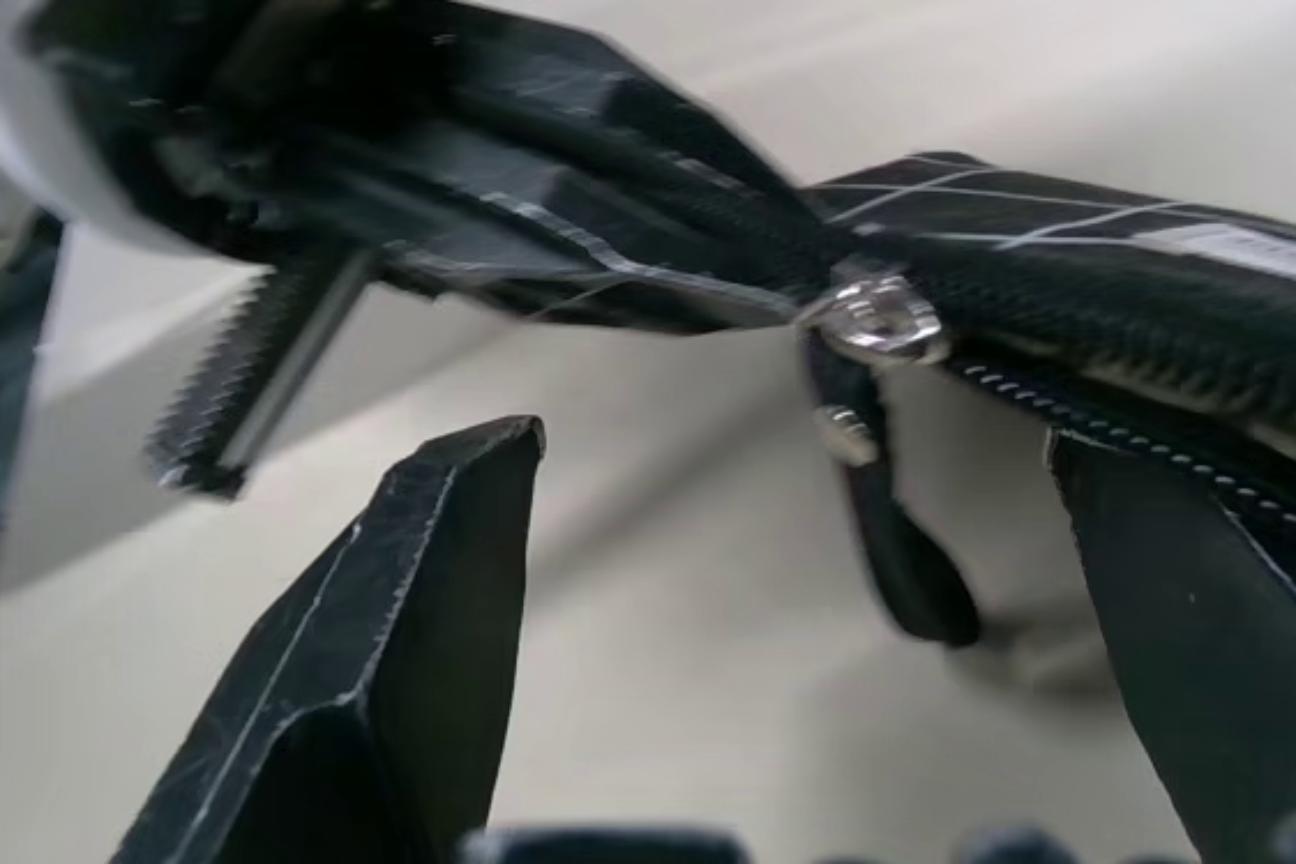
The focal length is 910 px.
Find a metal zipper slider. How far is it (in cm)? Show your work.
Position in the image: (884, 319)
Opposite edges: (835, 287), (933, 363)
Size in pixels = √((933 - 835)² + (363 - 287)²) = 124 px
Physical size ≈ 1.2 cm
Depth = focal length · physical size / size in pixels = 910 · 1.2 / 124 = 8.8 cm
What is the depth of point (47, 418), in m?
0.270
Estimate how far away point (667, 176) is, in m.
0.097
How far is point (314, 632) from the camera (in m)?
0.062
